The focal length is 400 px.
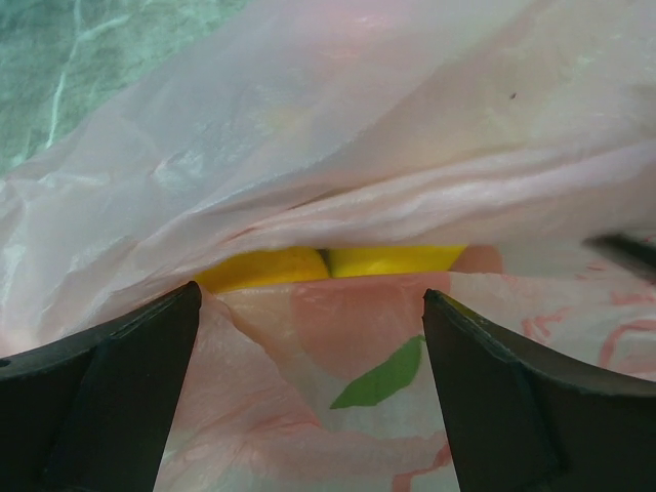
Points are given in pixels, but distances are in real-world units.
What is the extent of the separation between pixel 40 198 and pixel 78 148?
3.2 centimetres

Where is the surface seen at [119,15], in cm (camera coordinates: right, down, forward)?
(-11.5, -12.9, 22.0)

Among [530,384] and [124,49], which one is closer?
[530,384]

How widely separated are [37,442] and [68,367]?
13 mm

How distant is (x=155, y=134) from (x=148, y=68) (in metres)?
0.038

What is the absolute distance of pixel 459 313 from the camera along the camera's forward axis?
11.6cm

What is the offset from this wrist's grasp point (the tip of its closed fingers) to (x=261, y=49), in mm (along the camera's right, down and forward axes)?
(-32, -135, 87)

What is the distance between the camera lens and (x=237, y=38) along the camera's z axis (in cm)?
23.4

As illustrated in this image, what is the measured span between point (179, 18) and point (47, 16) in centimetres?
6.7

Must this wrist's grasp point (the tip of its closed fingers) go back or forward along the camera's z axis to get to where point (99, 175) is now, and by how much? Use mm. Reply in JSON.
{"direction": "forward", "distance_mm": 63}

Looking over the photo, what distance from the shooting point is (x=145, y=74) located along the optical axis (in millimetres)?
222

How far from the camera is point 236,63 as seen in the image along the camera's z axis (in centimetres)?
23.2

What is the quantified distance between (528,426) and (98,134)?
23.4 cm

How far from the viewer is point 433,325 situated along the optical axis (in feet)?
0.449

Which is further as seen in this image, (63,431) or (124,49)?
(124,49)

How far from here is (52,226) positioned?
0.666 feet

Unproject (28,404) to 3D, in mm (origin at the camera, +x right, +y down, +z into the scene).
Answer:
(-49, 25, 65)

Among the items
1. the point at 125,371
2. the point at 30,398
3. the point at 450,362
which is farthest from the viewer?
the point at 450,362

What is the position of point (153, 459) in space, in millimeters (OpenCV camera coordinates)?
(-48, 59, 111)

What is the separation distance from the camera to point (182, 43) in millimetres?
227

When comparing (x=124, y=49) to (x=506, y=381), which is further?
(x=124, y=49)

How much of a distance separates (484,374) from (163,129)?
0.204 metres

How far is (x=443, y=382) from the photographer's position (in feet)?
0.407

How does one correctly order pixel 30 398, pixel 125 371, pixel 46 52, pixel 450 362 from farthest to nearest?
pixel 46 52
pixel 450 362
pixel 125 371
pixel 30 398

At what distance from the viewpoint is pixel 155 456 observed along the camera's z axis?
11.3 centimetres

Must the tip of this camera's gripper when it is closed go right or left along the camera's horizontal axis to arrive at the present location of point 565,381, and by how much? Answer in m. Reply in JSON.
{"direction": "right", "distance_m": 0.046}

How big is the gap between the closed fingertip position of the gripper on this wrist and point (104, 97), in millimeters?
166
